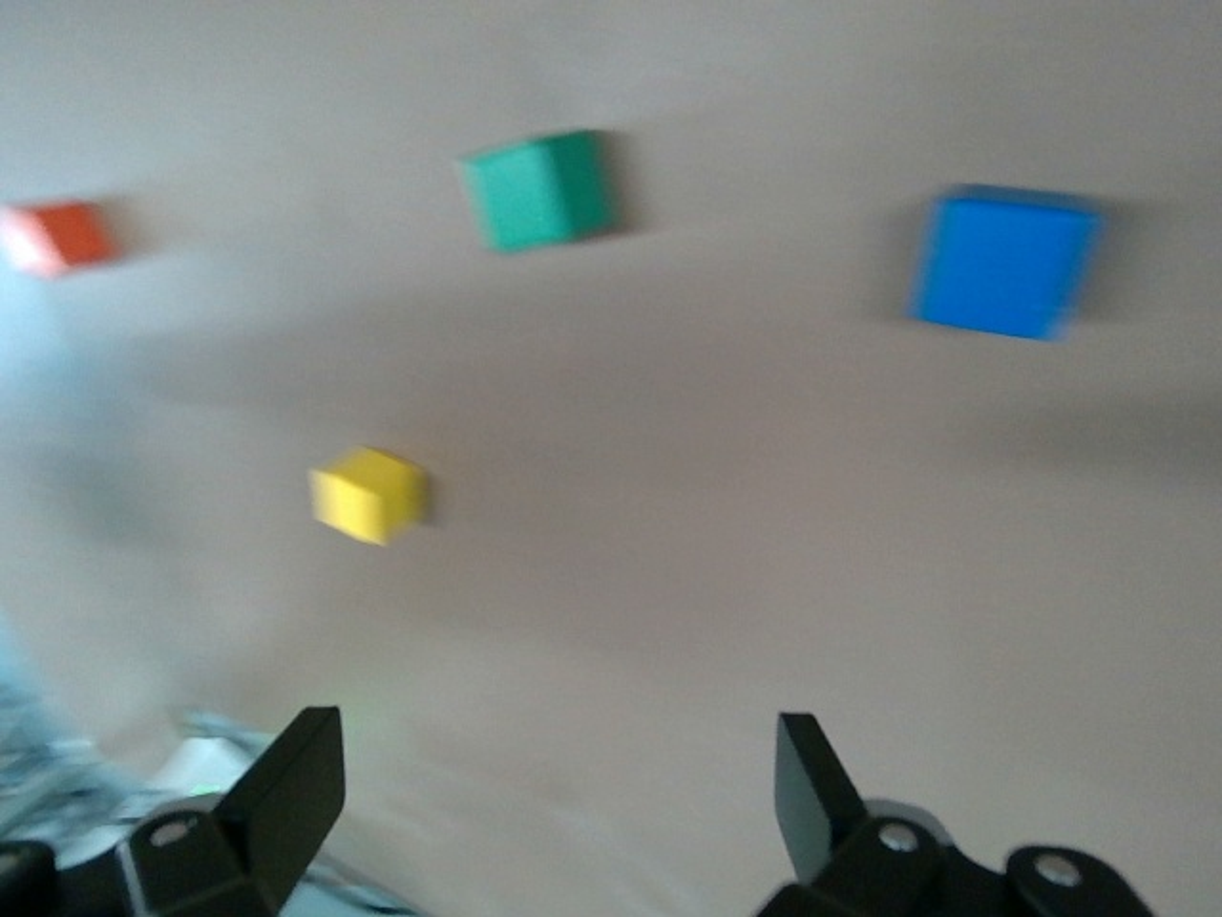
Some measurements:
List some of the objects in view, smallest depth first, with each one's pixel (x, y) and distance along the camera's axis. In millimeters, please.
- blue cube: [1001, 260], 280 mm
- green cube: [547, 190], 357 mm
- yellow cube: [369, 495], 535 mm
- red cube: [56, 239], 613 mm

